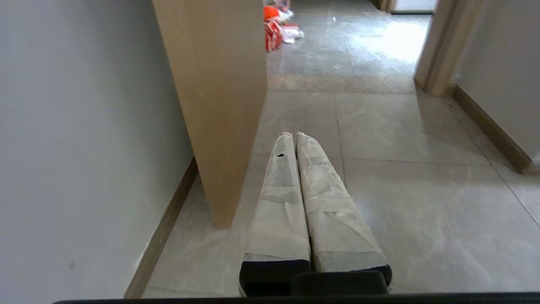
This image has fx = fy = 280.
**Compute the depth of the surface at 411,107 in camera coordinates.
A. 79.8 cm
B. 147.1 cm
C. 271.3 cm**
B

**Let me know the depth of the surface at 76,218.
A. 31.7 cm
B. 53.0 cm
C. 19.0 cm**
B

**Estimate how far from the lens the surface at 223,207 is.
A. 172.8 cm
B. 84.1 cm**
B

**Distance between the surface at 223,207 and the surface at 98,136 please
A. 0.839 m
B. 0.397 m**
B

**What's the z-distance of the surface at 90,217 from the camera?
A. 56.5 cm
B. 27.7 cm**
A

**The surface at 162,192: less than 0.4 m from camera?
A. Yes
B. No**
B

